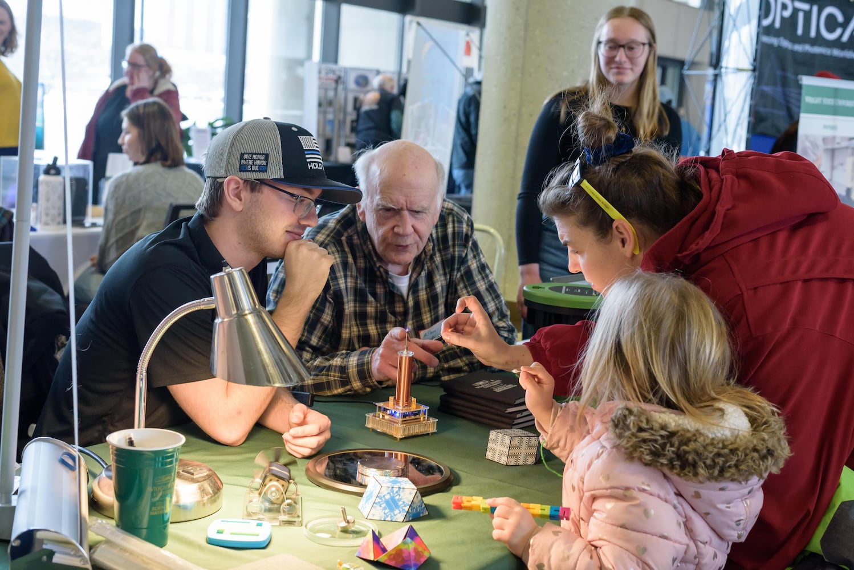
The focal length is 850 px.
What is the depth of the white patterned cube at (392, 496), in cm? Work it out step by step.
Endpoints: (358, 508), (427, 511)
True size ≈ 11.9 cm
Size in pixels = √((427 − 358)² + (511 − 508)²) = 69 px
Depth = focal length × true size / size in pixels = 850 × 11.9 / 69 = 146.6 cm
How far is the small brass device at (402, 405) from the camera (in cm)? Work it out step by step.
Endpoints: (406, 333), (406, 437)
True size ≈ 24.2 cm
Size in pixels = 437 − 333 = 104 px
Depth = focal length × true size / size in pixels = 850 × 24.2 / 104 = 197.8 cm
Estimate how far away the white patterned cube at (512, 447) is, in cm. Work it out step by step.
Endpoints: (487, 447), (538, 447)
True size ≈ 11.0 cm
Size in pixels = 538 − 487 = 51 px
Depth = focal length × true size / size in pixels = 850 × 11.0 / 51 = 183.3 cm
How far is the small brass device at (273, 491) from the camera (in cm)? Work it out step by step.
Endpoints: (274, 447), (273, 525)
True size ≈ 13.3 cm
Size in pixels = √((274 − 273)² + (525 − 447)²) = 78 px
Depth = focal length × true size / size in pixels = 850 × 13.3 / 78 = 144.9 cm
